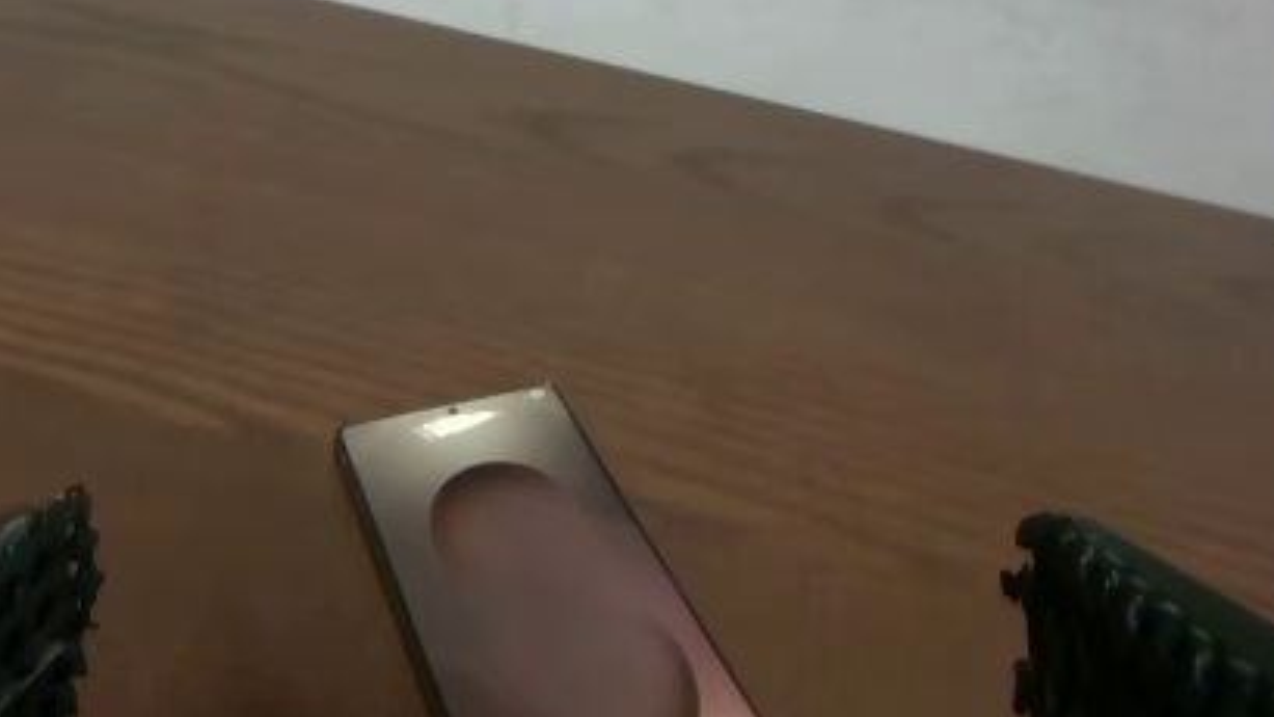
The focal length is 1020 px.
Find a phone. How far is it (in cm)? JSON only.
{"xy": [577, 678], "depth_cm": 26.1}
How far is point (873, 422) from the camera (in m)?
0.39
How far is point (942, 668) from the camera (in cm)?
29.6
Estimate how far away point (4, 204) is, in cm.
38.2
